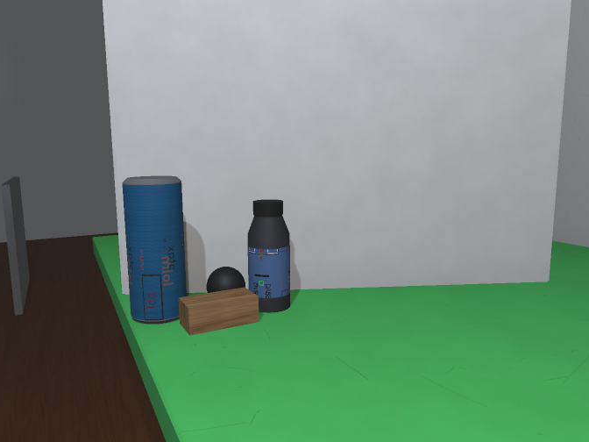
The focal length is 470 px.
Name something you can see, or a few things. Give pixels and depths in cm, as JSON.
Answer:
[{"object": "bottle", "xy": [269, 256], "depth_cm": 45.1}, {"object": "block", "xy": [218, 310], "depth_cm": 41.4}, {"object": "can", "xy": [154, 247], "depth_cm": 41.6}]

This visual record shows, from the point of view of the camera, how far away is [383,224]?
1.743 ft

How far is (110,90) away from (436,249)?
1.303 feet

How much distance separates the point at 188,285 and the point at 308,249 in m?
0.139

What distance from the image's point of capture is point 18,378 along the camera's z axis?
5.836 feet

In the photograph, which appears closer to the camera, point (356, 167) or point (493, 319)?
point (493, 319)

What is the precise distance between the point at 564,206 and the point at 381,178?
0.425 metres

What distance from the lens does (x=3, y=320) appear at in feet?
7.812

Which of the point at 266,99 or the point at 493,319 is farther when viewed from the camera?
the point at 266,99

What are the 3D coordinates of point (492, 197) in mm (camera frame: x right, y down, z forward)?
(224, -26, 538)

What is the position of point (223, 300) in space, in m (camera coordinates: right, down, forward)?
(-0.064, 0.071, 0.421)

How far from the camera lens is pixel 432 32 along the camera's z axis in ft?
1.650

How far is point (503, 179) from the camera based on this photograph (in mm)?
535

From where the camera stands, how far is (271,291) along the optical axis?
45.6 cm

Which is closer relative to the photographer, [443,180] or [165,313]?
[165,313]

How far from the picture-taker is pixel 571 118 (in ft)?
2.469

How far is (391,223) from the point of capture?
532 mm

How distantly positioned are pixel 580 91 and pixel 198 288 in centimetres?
65.2
